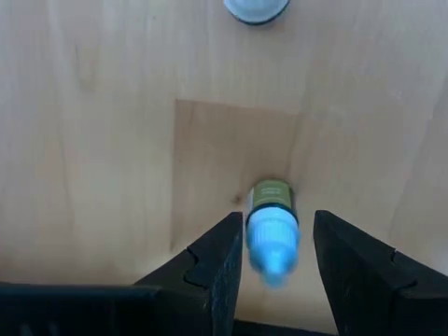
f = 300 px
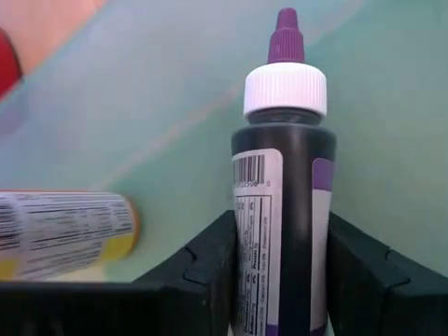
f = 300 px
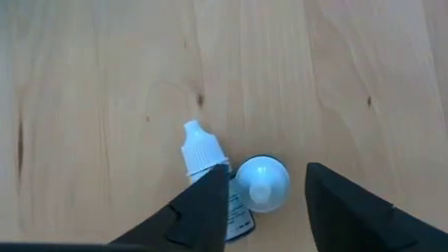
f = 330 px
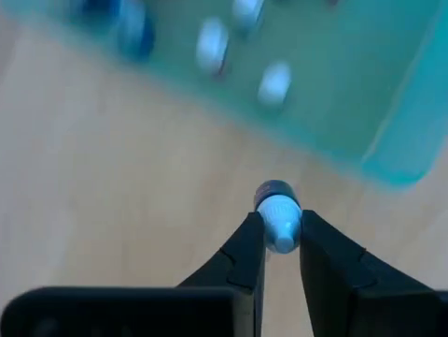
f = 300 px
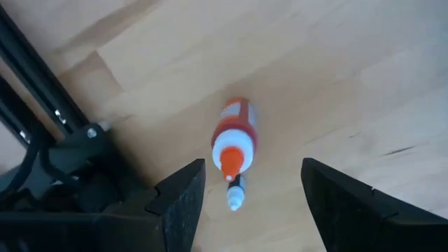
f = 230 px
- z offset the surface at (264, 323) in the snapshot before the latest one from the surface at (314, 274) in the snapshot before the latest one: 6 inches.
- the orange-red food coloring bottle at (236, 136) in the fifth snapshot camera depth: 6 inches.
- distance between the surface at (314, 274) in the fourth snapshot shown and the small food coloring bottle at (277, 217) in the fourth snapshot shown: 1 inch.
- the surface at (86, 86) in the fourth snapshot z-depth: 9 inches.
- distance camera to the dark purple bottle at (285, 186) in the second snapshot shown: 3 inches.
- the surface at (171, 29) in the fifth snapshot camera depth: 8 inches.
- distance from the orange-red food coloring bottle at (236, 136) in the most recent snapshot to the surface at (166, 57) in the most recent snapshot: 5 inches.
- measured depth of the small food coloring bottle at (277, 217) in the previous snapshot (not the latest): 4 inches.
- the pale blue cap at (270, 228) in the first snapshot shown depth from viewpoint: 4 inches.
